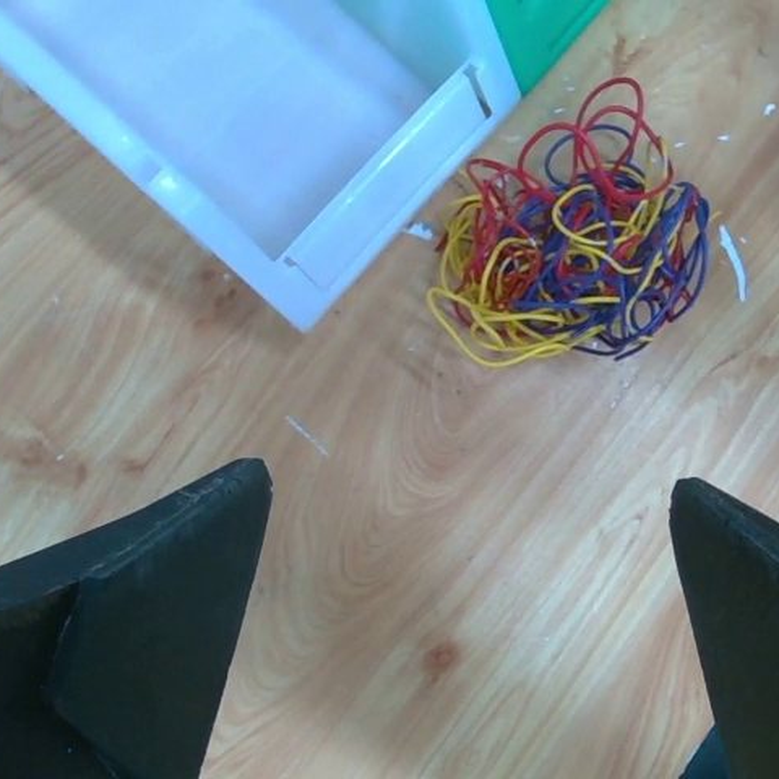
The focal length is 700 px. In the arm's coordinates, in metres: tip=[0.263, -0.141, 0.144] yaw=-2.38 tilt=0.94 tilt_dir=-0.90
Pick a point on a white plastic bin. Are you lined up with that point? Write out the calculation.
White plastic bin: at (288, 114)
Going straight down, the gripper lands at: (429, 463)
Error right in the picture ≈ -0.059 m
Error up in the picture ≈ 0.137 m
Picture right, in the arm's axes = (cos(yaw), sin(yaw)) = (cos(-2.38), sin(-2.38)) = (-0.724, -0.690)
Picture up, in the arm's axes = (-sin(yaw), cos(yaw)) = (0.690, -0.724)
Move = error right · picture right + error up · picture up = -0.059 · (-0.724, -0.690) + 0.137 · (0.690, -0.724) = (0.137, -0.058) m
New position = tip + move = (0.263, -0.141) + (0.137, -0.058) = (0.400, -0.199) m
Distance to move = √(0.137² + (-0.058)²) = 0.149 m
Lined up (within 0.02 m)? 0.149 ≥ 0.02, so no
